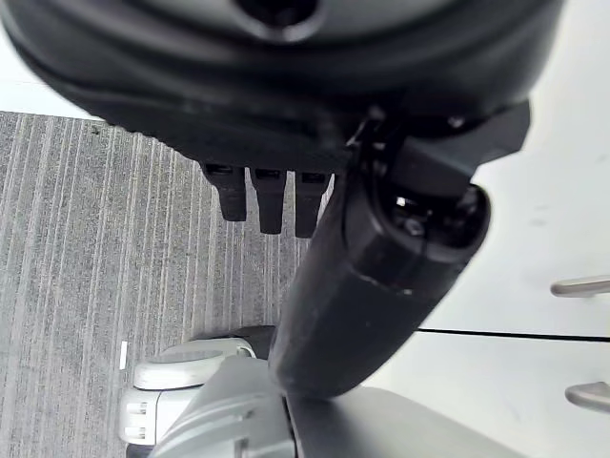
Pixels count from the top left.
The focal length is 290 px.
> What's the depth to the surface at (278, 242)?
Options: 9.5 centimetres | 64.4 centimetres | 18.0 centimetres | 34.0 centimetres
64.4 centimetres
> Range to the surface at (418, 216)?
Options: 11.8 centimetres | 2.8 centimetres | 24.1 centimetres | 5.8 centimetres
5.8 centimetres
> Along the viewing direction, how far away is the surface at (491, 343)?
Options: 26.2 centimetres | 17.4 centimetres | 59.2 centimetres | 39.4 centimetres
26.2 centimetres
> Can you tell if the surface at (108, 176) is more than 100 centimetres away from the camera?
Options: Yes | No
No
